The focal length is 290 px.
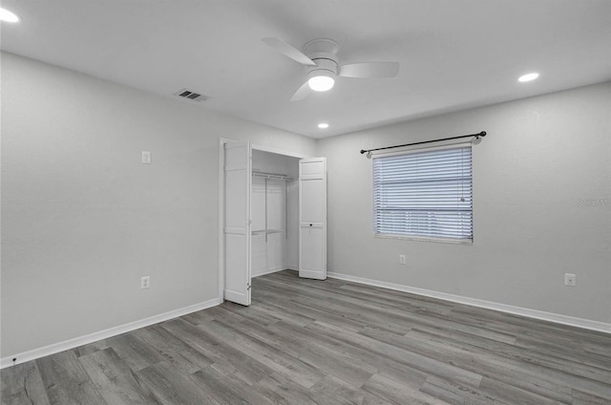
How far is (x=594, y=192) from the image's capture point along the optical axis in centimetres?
301

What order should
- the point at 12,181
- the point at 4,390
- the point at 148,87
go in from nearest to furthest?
the point at 4,390 → the point at 12,181 → the point at 148,87

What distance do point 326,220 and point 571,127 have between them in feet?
11.3

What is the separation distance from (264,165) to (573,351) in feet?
15.3

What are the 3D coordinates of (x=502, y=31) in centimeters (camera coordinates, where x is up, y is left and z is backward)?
(125, -145, -211)

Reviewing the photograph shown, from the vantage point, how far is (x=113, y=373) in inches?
88.1

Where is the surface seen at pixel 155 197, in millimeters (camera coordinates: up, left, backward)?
(59, 1691, -3232)

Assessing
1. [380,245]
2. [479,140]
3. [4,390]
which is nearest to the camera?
[4,390]

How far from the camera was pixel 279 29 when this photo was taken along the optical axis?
2.06 metres

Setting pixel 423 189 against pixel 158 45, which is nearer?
pixel 158 45

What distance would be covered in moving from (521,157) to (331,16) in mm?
2889

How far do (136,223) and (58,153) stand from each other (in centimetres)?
92

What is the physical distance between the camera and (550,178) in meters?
3.23

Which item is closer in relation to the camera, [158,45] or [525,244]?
[158,45]

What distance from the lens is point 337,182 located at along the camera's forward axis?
16.8ft

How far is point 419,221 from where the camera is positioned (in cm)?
426

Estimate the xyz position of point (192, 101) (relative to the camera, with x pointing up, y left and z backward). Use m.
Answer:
(1.22, 1.37, -3.49)

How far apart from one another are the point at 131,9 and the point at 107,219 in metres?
1.94

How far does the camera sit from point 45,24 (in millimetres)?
2023

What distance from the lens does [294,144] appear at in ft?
16.5

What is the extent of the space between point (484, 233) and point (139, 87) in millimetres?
4407

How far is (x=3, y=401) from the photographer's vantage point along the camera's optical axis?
1.91 meters
